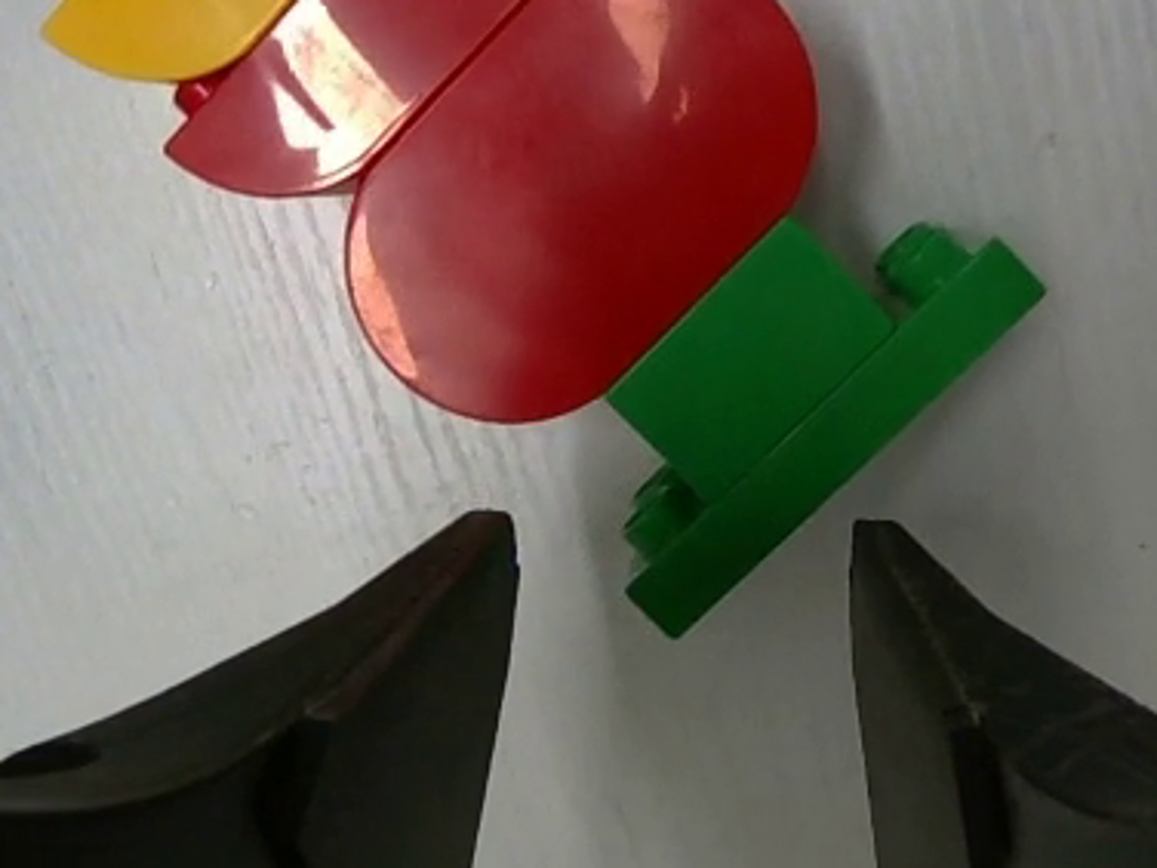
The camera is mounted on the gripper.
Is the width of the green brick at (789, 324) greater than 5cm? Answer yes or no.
No
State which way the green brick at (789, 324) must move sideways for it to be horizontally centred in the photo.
Left
